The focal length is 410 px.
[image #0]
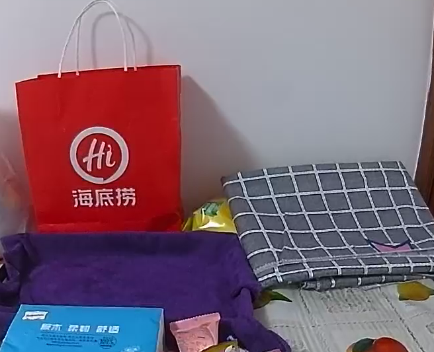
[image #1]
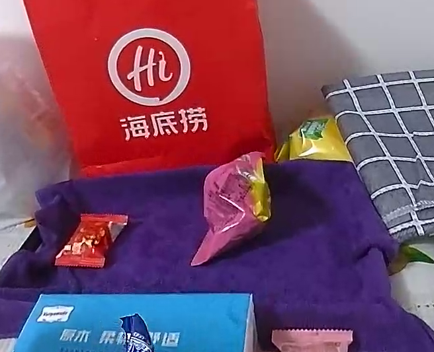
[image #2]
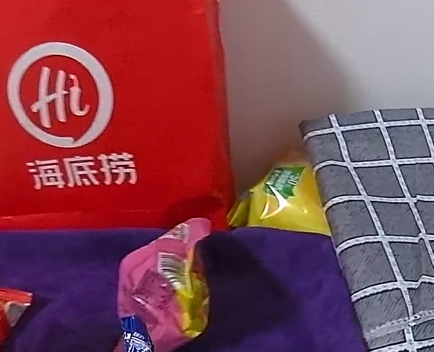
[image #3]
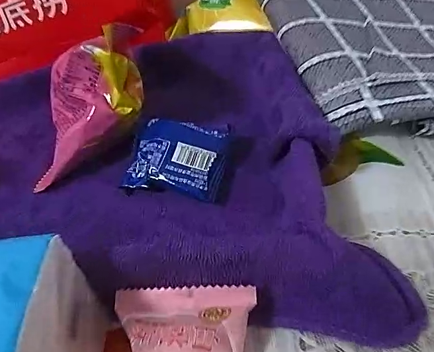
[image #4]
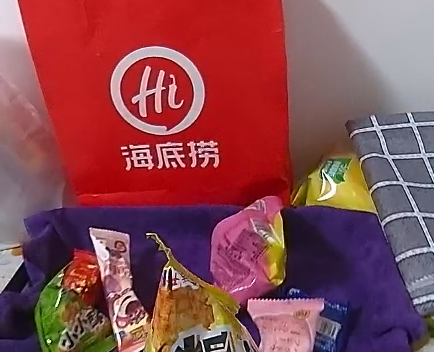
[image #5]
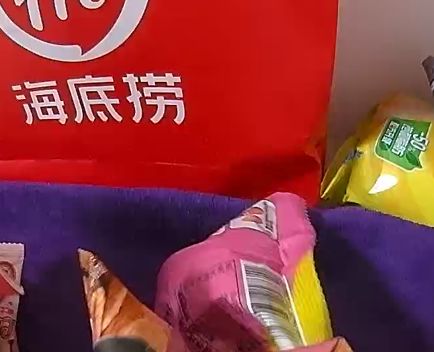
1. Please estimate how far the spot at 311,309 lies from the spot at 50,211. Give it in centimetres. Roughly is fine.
~17 centimeters.
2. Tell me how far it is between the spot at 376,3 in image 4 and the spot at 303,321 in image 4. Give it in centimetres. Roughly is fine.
~35 centimeters.
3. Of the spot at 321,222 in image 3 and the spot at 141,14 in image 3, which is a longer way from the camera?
The spot at 141,14 in image 3.
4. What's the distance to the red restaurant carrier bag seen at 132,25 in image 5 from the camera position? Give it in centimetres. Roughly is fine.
~16 centimeters.
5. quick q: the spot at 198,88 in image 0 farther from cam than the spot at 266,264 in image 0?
Yes.
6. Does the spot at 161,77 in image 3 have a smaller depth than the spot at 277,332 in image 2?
No.
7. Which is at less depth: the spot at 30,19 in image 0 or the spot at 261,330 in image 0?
The spot at 261,330 in image 0.
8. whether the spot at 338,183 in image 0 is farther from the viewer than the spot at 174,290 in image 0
Yes.
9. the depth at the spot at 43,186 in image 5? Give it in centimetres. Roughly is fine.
~23 centimeters.
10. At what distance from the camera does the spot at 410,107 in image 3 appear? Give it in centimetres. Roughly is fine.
~21 centimeters.
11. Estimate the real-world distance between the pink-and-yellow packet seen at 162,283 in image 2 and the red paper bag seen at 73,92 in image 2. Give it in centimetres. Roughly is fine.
~15 centimeters.
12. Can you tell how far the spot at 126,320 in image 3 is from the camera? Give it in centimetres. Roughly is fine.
~14 centimeters.
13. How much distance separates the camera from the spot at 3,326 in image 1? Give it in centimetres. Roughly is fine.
~30 centimeters.
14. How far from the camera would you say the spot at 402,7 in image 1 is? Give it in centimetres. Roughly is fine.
~46 centimeters.
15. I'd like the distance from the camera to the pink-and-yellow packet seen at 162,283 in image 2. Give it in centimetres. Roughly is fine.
~23 centimeters.
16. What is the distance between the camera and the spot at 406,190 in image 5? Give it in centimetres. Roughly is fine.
~20 centimeters.
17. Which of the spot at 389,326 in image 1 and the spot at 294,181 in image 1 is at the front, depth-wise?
The spot at 389,326 in image 1.
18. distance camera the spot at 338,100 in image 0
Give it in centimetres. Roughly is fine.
~69 centimeters.
